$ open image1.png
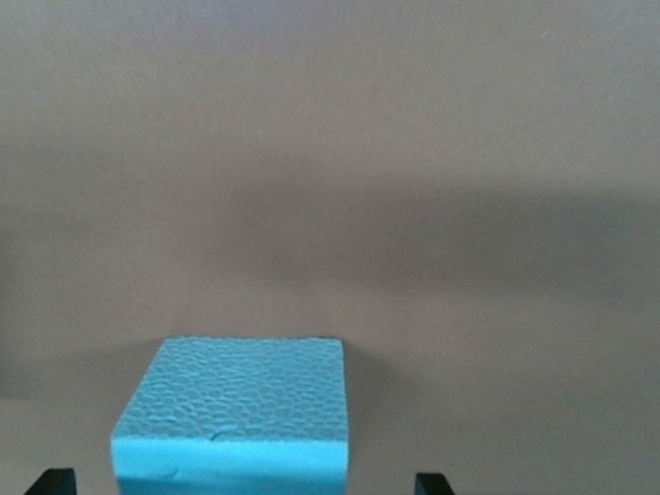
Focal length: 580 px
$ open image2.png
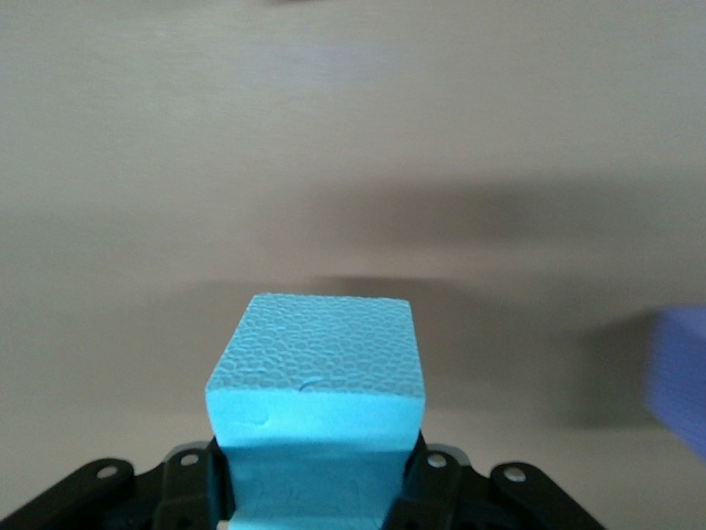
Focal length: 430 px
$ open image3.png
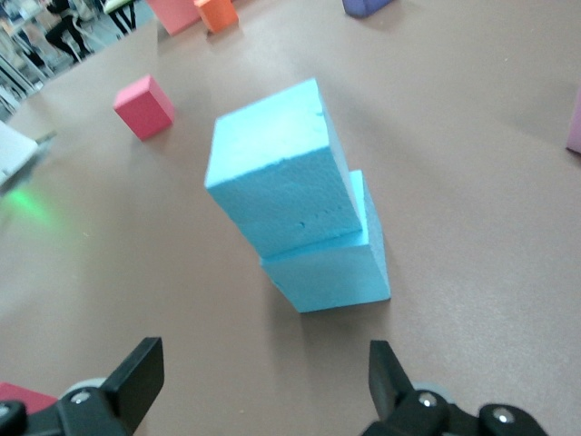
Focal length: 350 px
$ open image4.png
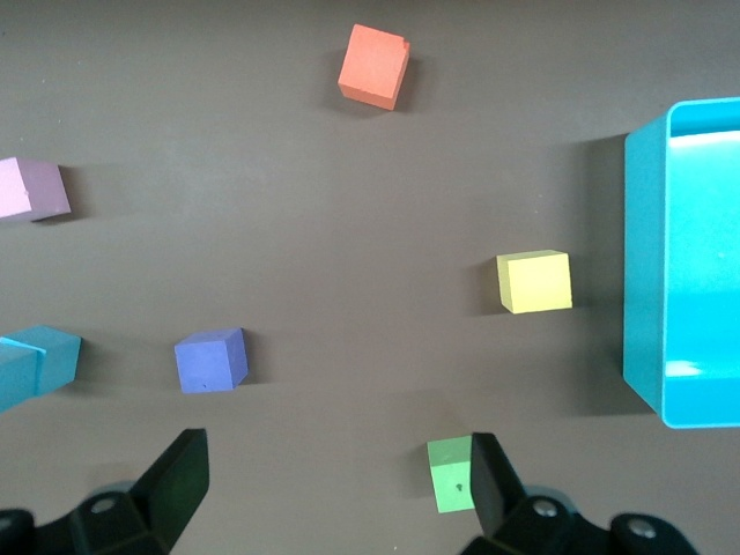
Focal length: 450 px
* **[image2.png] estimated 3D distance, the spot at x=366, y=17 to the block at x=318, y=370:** 15.4 cm
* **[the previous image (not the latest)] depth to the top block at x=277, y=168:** 14.7 cm
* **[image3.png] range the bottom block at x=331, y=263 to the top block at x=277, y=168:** 7.1 cm
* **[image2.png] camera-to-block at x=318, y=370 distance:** 11.9 cm
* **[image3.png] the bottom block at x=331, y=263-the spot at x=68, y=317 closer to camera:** the bottom block at x=331, y=263
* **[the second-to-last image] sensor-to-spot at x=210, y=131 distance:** 45.5 cm
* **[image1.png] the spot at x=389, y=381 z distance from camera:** 19.6 cm
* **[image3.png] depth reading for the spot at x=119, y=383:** 11.4 cm
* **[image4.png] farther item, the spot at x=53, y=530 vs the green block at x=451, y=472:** the green block at x=451, y=472
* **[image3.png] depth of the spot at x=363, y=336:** 20.8 cm
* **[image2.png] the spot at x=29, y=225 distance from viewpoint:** 22.6 cm
